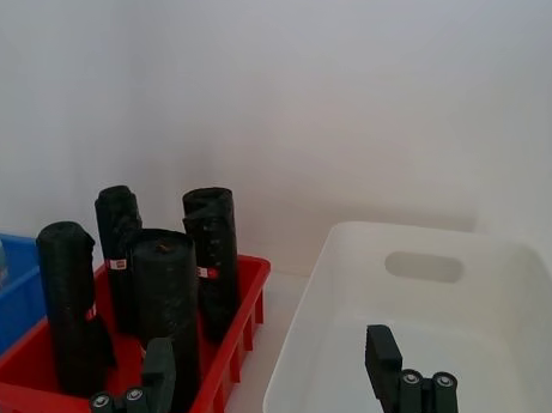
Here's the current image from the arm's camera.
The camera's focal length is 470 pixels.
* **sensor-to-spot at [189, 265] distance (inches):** 13.5
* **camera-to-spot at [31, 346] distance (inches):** 15.3
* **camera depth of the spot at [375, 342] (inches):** 6.3
